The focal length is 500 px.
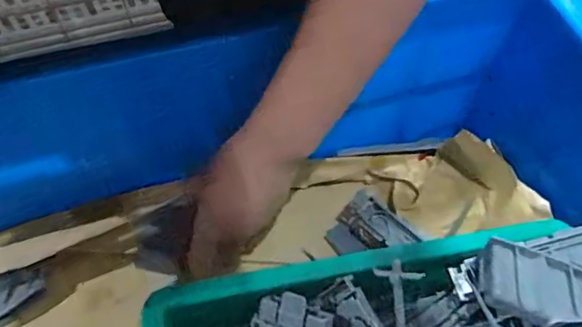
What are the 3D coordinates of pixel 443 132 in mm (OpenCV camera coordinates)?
(169, -36, 552)

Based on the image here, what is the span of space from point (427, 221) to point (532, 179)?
0.350ft

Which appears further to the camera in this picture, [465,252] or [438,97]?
[438,97]

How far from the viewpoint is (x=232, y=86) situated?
408mm

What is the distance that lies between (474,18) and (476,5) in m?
0.013

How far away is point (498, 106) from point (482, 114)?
0.022 metres

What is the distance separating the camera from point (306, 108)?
0.356 metres

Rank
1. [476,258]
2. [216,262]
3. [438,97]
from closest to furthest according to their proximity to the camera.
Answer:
1. [476,258]
2. [216,262]
3. [438,97]

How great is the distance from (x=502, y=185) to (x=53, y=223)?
0.423 metres

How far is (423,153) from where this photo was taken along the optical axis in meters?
0.545

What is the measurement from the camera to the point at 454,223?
0.481 m

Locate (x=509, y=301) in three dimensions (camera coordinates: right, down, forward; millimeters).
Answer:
(144, 90, 334)

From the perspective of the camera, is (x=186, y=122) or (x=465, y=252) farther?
(x=186, y=122)

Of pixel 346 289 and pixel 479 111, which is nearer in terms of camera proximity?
pixel 346 289

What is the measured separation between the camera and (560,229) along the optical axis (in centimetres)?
40.4

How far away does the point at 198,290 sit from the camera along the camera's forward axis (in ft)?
1.105

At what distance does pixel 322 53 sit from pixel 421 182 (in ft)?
0.796

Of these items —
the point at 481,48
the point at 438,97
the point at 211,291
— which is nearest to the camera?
the point at 211,291

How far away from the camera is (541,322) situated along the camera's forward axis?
1.093 ft

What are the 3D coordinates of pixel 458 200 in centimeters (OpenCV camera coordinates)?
(16.5, 3.6, 49.3)

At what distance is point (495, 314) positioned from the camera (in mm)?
344

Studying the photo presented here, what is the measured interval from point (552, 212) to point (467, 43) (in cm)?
18.4

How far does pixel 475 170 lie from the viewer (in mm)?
473
